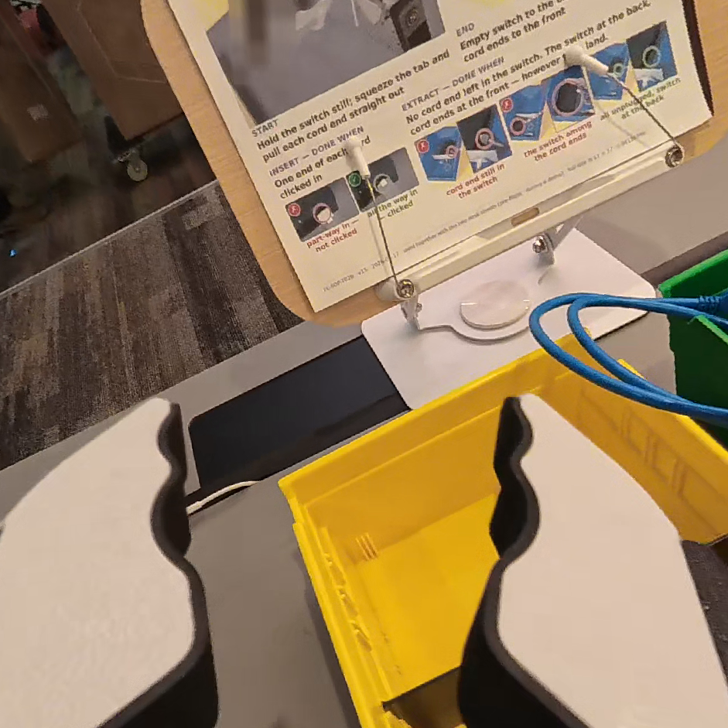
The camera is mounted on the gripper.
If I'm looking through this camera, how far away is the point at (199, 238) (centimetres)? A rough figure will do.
Approx. 251 centimeters.
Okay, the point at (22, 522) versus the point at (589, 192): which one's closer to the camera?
The point at (22, 522).
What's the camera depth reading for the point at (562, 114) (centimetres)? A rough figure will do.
Approx. 42 centimeters.
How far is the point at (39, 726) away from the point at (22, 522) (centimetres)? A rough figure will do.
Approx. 4 centimeters.
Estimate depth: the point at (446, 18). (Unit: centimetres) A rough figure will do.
Approx. 39 centimeters.
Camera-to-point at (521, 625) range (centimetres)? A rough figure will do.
Approx. 7 centimeters.
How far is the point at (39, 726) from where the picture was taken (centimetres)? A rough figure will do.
Approx. 6 centimeters.
